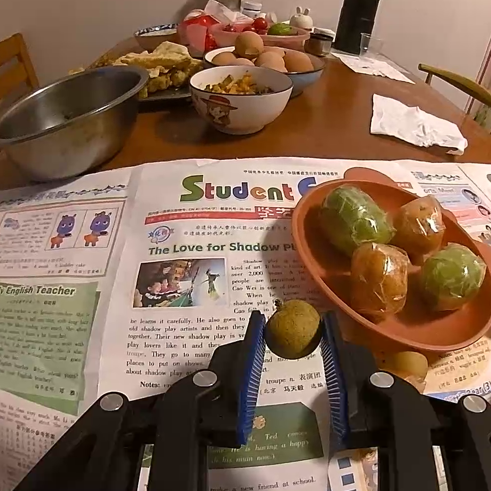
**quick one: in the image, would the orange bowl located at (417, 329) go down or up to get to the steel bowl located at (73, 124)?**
Up.

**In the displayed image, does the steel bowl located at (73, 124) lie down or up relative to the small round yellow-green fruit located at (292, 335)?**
Up.

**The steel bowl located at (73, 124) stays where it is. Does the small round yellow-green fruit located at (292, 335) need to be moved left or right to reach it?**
Left.

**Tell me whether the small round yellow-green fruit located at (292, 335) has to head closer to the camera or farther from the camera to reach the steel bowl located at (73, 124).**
Farther.

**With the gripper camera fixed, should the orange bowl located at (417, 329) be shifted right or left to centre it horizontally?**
Left.

